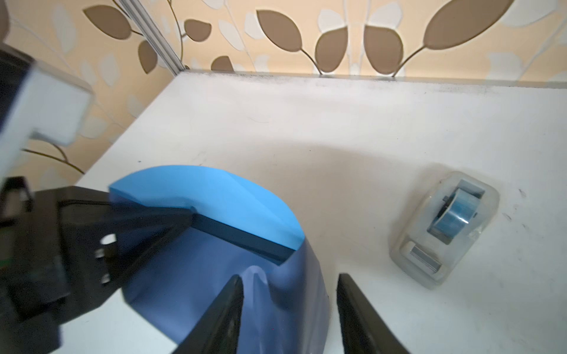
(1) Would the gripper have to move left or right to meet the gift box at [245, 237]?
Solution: From what I can see, left.
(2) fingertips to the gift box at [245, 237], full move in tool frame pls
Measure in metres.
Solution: The TCP reaches the gift box at [245, 237] after a tool-frame translation of 0.034 metres to the left, 0.026 metres down and 0.056 metres forward.
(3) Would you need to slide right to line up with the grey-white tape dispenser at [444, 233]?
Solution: Yes
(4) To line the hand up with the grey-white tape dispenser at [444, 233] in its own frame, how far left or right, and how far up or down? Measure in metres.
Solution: Move 0.163 metres to the right and 0.059 metres down.
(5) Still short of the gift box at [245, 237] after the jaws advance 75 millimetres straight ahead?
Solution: No
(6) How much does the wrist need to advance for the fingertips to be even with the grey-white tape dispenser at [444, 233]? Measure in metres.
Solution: That'd be 0.094 metres.
